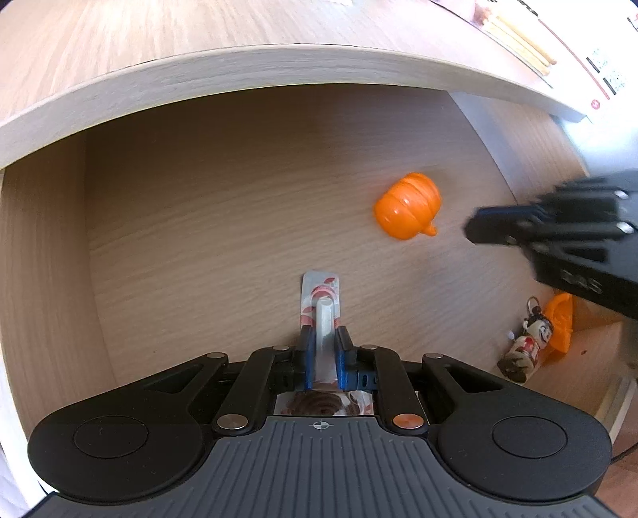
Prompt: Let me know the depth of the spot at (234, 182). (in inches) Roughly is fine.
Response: About 7 inches.

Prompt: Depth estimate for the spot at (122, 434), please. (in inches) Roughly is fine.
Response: It's 2 inches away.

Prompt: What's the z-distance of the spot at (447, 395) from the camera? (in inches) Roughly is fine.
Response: Around 3 inches.

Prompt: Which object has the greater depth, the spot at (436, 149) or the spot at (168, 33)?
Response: Probably the spot at (436, 149).

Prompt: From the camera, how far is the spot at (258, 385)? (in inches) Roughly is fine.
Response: 3 inches.

